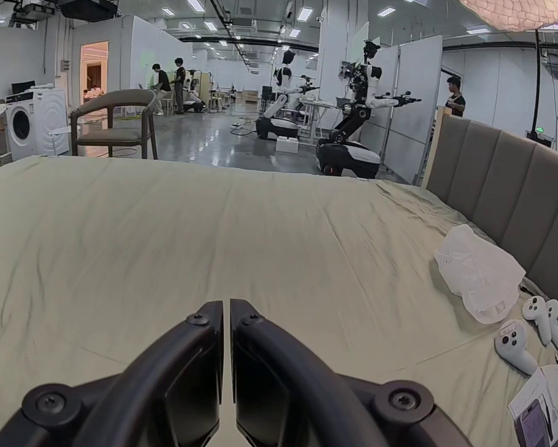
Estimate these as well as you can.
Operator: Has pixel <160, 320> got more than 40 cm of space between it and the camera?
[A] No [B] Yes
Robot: A
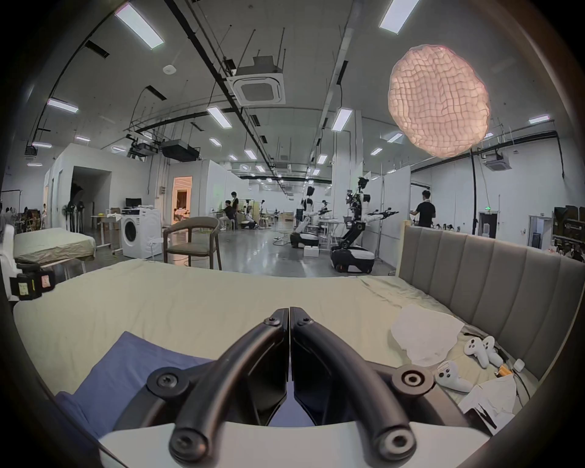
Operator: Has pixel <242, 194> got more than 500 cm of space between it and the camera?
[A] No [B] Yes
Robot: B
